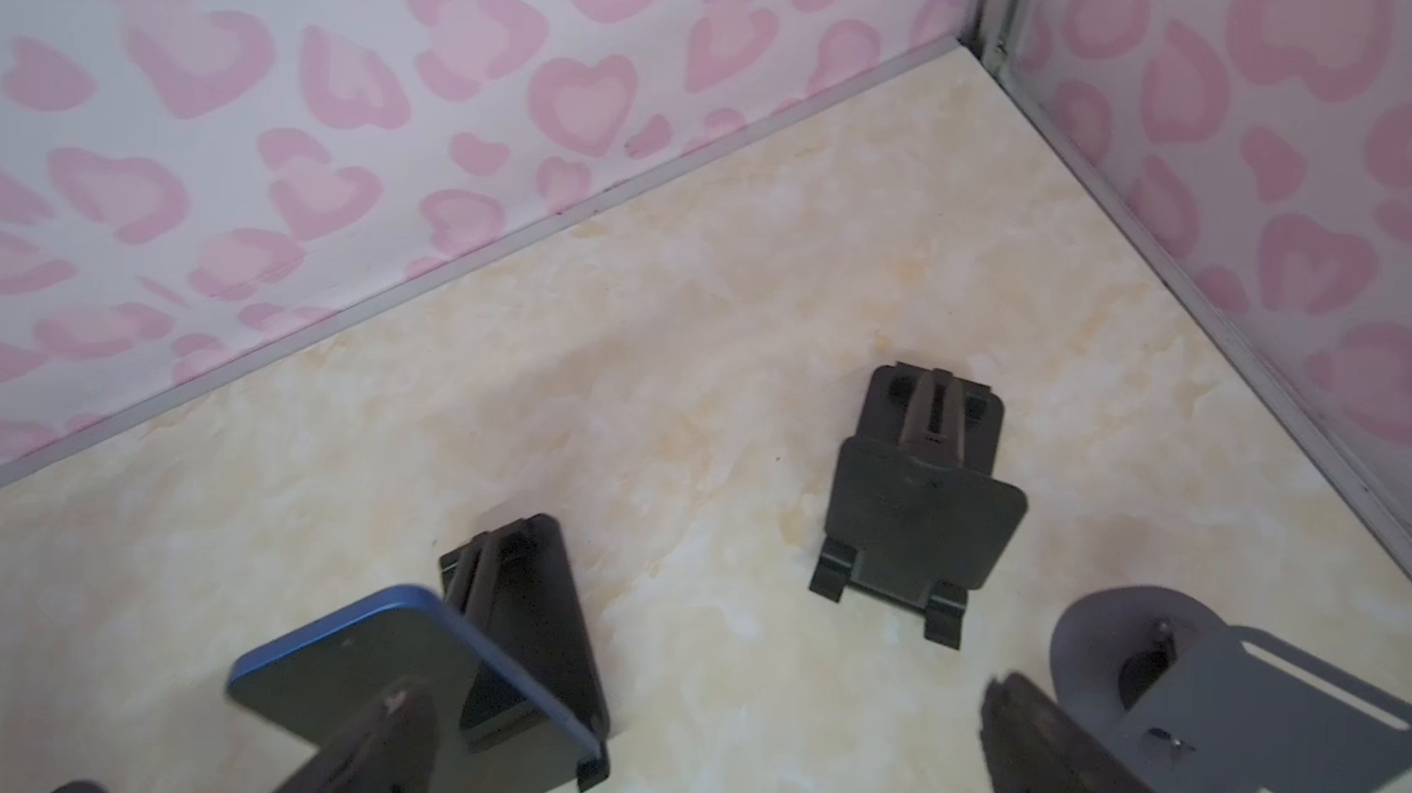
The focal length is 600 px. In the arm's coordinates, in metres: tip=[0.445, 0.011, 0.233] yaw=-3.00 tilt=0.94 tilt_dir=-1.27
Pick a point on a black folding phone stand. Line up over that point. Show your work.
Black folding phone stand: pixel (926, 518)
Spot straight below the gripper: (792, 691)
Error right in the image ~ 0.062 m
Error up in the image ~ 0.058 m
Image right, in the arm's axes = (cos(yaw), sin(yaw)) = (cos(-3.00), sin(-3.00)) = (-0.990, -0.141)
Image up, in the arm's axes = (-sin(yaw), cos(yaw)) = (0.141, -0.990)
Move = error right * image right + error up * image up = 0.062 * (-0.990, -0.141) + 0.058 * (0.141, -0.990) = (-0.053, -0.066) m
Goal = tip + move = (0.445, 0.011) + (-0.053, -0.066) = (0.392, -0.055) m
Distance to move = sqrt((-0.053)**2 + (-0.066)**2) = 0.085 m
Lined up before moving (within 0.02 m)? 0.085 >= 0.02, so no
